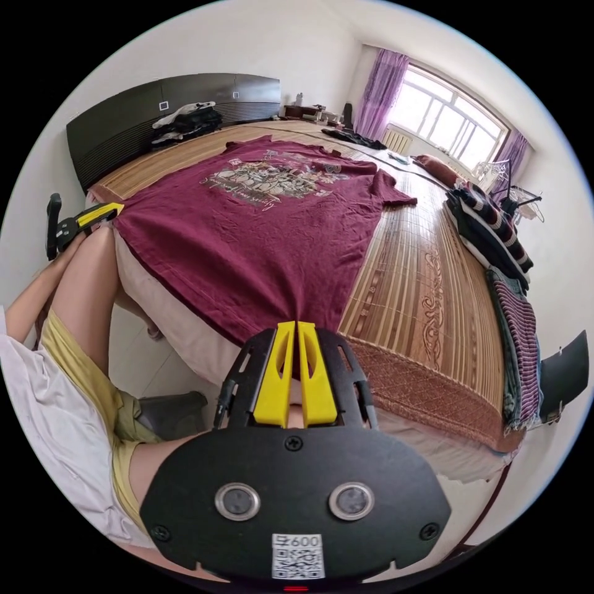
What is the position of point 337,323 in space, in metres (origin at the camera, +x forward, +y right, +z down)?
(0.272, 0.064, 0.032)

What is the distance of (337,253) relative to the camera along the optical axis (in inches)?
13.69

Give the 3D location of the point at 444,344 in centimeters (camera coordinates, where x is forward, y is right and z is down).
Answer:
(23.5, 25.8, 7.3)

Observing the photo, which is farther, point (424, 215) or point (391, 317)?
point (424, 215)

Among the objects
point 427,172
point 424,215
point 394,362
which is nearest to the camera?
point 394,362

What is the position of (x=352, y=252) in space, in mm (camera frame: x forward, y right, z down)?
(357, 119, -111)

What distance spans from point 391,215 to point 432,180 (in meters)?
0.880

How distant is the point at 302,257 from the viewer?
324mm

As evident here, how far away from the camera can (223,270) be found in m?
0.284

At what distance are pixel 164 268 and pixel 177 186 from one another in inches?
14.06

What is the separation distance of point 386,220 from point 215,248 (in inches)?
19.08

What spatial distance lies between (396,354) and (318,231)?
0.965ft

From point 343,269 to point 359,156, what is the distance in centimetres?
95.2

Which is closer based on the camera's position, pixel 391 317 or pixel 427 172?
pixel 391 317

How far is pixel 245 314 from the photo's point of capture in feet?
0.844

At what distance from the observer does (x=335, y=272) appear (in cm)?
32.1

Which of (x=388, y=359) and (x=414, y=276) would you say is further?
(x=414, y=276)

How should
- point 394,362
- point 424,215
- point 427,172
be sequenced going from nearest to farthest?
point 394,362, point 424,215, point 427,172

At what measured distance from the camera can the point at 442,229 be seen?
1.467 ft

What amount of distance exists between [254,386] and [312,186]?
1.931 ft

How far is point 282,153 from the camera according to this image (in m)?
0.615

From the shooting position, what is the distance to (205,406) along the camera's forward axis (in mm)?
824

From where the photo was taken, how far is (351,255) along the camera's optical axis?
35.2 centimetres
